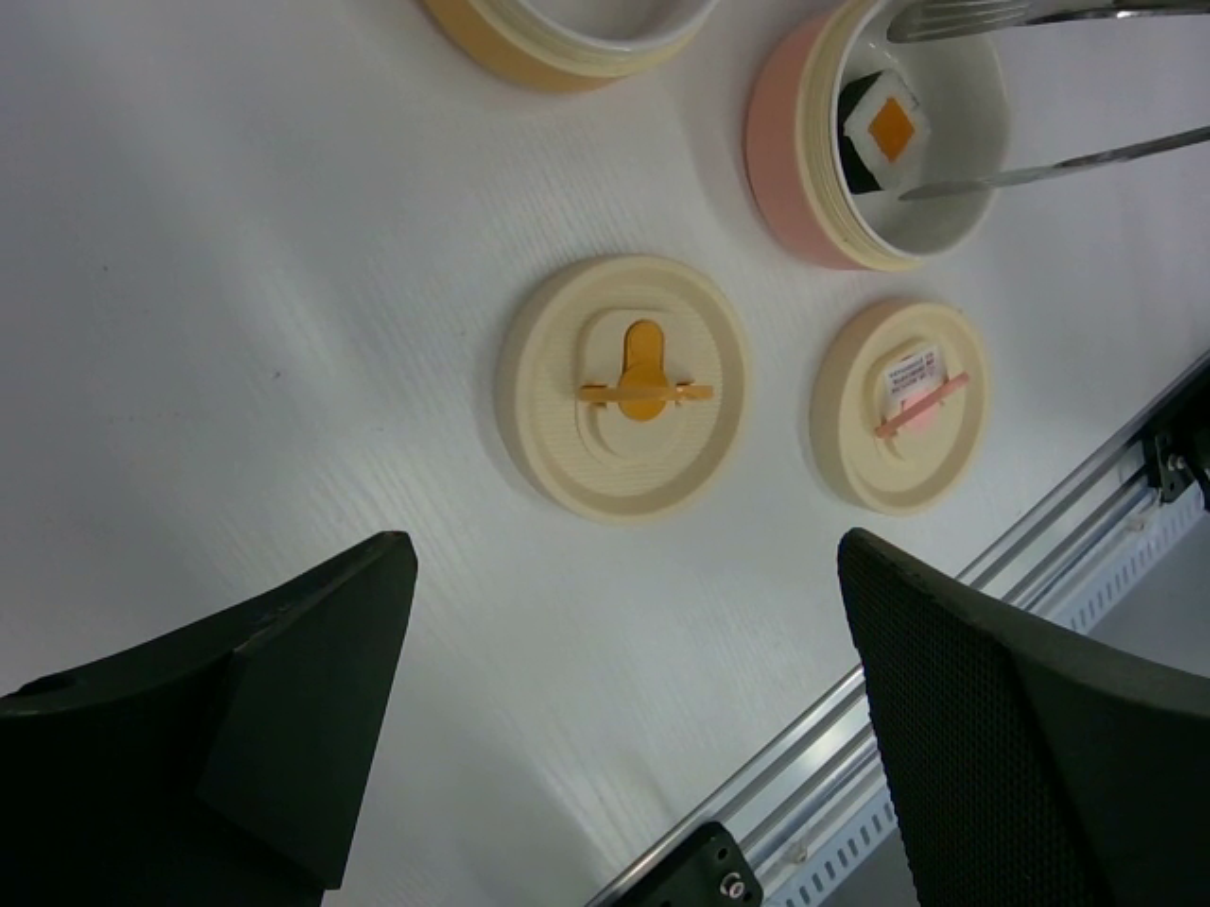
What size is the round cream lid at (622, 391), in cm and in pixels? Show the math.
Physical size ≈ 11.0 cm
Endpoints: (622, 257), (622, 520)
Size in pixels = 520 - 257 = 263 px
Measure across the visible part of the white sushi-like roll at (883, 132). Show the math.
Physical size ≈ 4.9 cm
Endpoints: (877, 73), (890, 189)
Size in pixels = √((890 - 877)² + (189 - 73)²) = 117 px
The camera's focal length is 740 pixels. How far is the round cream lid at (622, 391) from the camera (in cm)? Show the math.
Distance = focal length · physical size / size in pixels = 740 · 11.0 / 263 = 31.0 cm
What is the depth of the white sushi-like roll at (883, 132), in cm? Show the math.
Distance = focal length · physical size / size in pixels = 740 · 4.9 / 117 = 31.0 cm
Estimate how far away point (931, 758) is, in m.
0.105
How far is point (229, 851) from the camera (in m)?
0.084
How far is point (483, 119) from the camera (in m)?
0.276
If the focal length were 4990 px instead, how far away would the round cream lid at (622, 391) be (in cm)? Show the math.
Distance = focal length · physical size / size in pixels = 4990 · 11.0 / 263 = 208.7 cm
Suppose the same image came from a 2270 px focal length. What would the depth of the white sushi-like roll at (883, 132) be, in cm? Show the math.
Distance = focal length · physical size / size in pixels = 2270 · 4.9 / 117 = 95.1 cm
